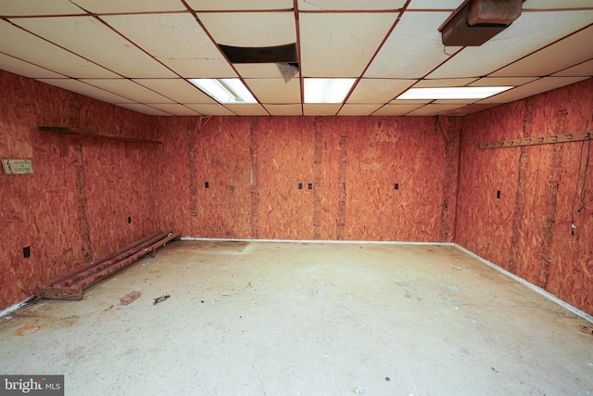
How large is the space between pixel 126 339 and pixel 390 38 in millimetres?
3305

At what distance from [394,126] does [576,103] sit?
238cm

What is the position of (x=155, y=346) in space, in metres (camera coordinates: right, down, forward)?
(-1.22, 1.28, 2.08)

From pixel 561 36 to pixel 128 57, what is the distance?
337 cm

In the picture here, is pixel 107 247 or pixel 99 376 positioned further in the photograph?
pixel 107 247

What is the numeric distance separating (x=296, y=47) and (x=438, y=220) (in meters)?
4.43

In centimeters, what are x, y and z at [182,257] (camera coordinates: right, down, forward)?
(-195, 102, 414)

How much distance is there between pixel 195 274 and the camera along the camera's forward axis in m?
3.48

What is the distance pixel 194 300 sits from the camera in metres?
2.80

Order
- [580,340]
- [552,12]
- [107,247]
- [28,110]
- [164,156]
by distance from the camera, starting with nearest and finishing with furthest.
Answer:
[552,12], [580,340], [28,110], [107,247], [164,156]

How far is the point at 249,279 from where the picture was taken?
3.36 m

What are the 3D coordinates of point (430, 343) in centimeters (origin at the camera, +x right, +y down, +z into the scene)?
(119, 130, 215)

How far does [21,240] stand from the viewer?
2.65 m

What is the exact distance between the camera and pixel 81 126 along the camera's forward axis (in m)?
3.35

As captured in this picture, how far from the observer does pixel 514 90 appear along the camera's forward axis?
2.94 m

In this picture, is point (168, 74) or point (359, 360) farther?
point (168, 74)

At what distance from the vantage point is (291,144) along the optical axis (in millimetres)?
4812

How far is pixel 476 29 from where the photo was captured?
1451 mm

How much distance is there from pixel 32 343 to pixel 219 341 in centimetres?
160

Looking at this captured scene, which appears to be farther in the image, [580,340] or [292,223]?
[292,223]

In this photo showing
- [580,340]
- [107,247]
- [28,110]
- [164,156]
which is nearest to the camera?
[580,340]

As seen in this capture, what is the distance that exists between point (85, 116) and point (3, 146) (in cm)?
111

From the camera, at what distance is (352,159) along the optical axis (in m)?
4.82
